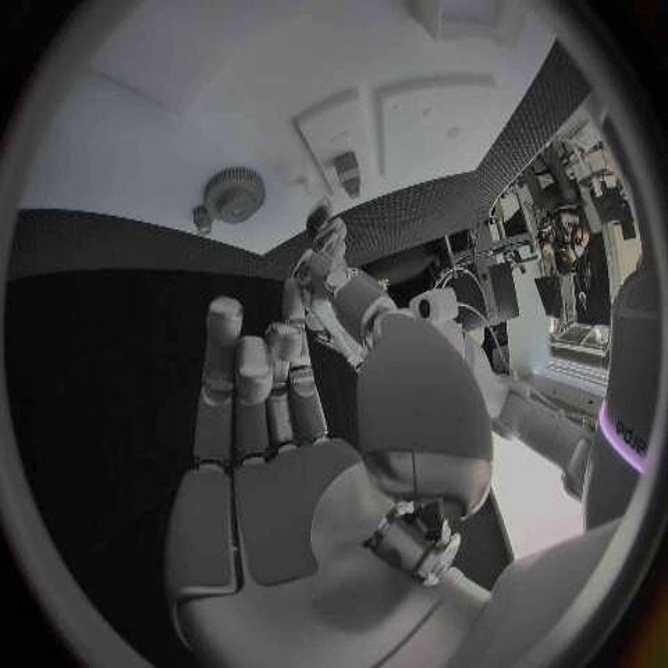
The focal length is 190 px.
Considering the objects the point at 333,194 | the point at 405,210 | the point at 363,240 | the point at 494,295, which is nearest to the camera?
the point at 333,194

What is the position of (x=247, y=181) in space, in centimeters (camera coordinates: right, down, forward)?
(-7.4, -10.9, 13.8)

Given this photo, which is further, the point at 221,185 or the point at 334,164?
the point at 334,164

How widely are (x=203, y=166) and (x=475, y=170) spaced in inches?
14.55

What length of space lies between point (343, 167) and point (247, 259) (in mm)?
252

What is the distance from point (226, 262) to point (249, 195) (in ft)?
0.63

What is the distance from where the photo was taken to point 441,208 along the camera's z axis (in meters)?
0.34

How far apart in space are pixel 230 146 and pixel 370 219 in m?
0.28

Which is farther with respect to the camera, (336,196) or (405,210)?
(405,210)

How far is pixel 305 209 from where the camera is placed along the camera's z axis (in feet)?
0.78

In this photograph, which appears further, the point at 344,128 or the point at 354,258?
the point at 354,258

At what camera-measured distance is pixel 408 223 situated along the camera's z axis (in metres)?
0.39

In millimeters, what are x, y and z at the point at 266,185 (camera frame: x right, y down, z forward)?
(-65, -123, 166)

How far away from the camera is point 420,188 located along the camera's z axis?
0.25 m

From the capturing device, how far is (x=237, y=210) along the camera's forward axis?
158 mm

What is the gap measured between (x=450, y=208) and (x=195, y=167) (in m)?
0.47

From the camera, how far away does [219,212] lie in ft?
0.49

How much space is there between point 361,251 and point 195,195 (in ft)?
1.49

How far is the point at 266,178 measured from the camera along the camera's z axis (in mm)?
158

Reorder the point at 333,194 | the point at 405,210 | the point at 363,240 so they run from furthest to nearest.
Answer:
the point at 363,240, the point at 405,210, the point at 333,194

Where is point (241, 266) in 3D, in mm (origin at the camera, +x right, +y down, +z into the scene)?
(-180, -110, 351)

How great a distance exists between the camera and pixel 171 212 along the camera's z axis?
13.4 centimetres

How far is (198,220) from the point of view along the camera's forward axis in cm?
15.1
